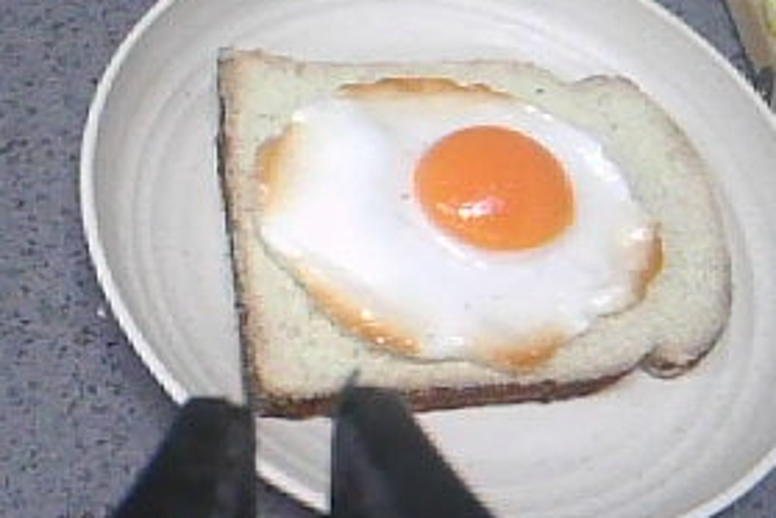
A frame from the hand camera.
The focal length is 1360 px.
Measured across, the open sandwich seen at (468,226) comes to 135 mm.
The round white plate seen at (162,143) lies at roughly 369 mm from the camera.
